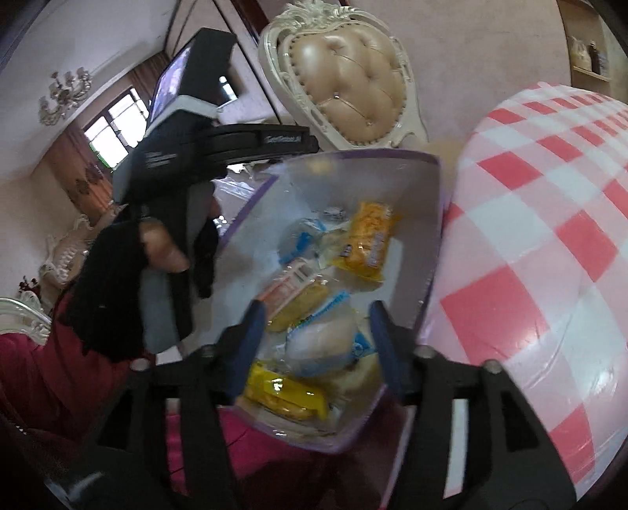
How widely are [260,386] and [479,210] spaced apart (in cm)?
23.3

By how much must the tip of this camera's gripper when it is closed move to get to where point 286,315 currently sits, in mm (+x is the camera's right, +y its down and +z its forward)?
(-37, 48, 150)

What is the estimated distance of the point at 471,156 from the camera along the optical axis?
20.1cm

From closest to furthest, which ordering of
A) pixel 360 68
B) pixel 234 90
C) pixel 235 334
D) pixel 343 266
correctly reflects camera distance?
pixel 235 334
pixel 343 266
pixel 360 68
pixel 234 90

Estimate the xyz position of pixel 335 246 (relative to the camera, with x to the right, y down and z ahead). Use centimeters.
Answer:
(2.5, 0.2, 31.6)

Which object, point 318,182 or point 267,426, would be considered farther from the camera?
point 318,182

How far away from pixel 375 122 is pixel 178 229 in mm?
643

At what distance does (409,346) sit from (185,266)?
12.6cm

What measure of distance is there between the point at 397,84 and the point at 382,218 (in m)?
0.58

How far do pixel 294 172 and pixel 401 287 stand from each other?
231mm

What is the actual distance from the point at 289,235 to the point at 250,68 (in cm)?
214.2

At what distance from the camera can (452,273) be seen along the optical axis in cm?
13.5

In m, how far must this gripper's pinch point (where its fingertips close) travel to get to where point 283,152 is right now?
0.10

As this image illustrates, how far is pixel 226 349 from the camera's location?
0.258 ft

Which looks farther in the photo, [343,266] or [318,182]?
[318,182]

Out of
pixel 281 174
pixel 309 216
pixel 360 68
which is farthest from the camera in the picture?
pixel 360 68

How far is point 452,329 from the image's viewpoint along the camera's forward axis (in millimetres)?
112

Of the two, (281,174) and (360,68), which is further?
(360,68)

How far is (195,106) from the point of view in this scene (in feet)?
0.33

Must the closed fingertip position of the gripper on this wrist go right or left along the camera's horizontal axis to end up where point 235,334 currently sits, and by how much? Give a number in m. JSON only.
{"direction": "left", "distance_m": 0.034}

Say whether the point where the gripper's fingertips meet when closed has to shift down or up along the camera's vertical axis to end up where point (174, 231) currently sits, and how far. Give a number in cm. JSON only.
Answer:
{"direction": "up", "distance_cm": 4.4}

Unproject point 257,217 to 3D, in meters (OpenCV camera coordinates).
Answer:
(-0.085, -0.038, 0.337)

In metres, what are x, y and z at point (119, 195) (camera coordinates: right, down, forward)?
(-0.096, -0.024, 0.086)

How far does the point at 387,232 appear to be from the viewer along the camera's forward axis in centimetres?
29.3

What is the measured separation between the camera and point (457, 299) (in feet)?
0.40

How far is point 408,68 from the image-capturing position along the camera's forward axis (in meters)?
0.61

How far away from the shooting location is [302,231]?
33.9cm
